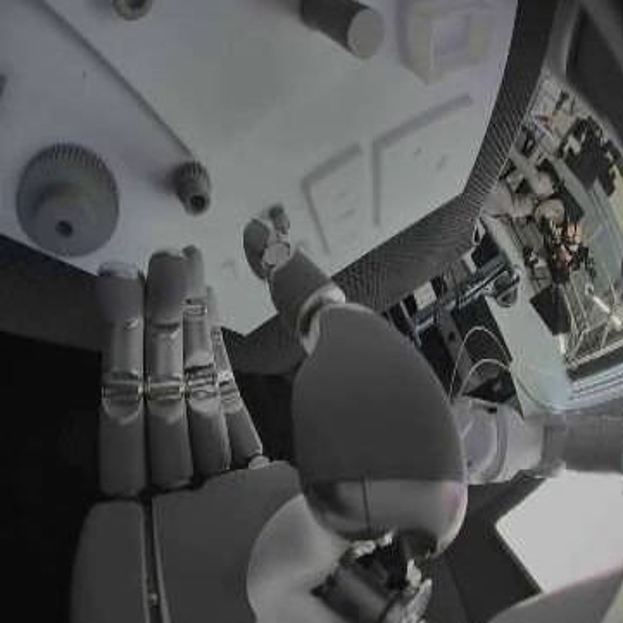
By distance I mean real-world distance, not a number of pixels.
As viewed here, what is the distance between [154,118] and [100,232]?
0.060m

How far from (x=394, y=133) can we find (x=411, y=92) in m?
0.032

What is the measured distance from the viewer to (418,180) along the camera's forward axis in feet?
0.754

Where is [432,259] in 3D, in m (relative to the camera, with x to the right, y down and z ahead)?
(0.277, -0.095, 0.498)

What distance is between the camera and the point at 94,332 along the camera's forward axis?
0.555ft

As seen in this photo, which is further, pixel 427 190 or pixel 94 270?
pixel 427 190

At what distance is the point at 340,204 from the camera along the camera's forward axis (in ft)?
0.671

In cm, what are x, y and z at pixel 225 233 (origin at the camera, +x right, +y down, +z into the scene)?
(-6.8, -5.1, 17.5)

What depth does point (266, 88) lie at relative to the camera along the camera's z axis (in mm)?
96

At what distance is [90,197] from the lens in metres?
0.076

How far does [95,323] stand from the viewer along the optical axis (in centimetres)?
16.3

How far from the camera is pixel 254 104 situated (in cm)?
10.0

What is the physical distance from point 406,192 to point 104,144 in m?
0.267

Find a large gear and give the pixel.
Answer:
[68,195]

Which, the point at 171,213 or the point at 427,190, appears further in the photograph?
the point at 427,190

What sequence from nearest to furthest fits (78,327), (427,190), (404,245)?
(78,327) → (427,190) → (404,245)

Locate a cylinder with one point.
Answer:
[339, 19]

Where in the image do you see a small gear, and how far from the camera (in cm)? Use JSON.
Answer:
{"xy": [190, 182], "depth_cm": 11.2}

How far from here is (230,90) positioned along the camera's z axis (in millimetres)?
88

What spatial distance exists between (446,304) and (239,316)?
3.498ft
